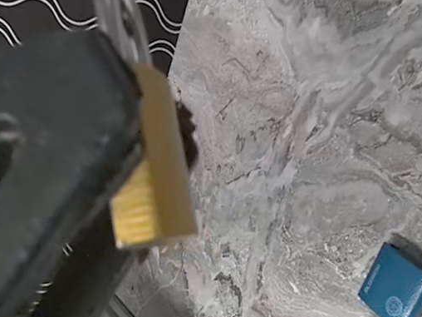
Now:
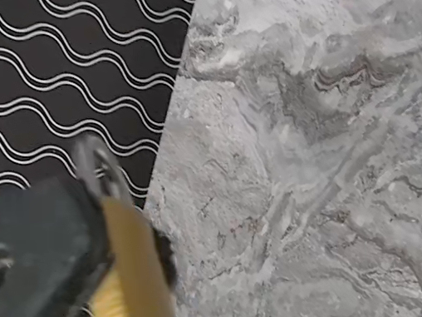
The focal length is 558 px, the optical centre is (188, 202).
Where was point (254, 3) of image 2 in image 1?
out of view
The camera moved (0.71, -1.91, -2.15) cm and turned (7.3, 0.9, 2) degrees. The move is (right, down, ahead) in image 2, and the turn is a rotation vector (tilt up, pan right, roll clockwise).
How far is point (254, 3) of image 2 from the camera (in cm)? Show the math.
Match in image 1: out of view, so can't triangulate
Estimated depth ≈ 53.8 cm
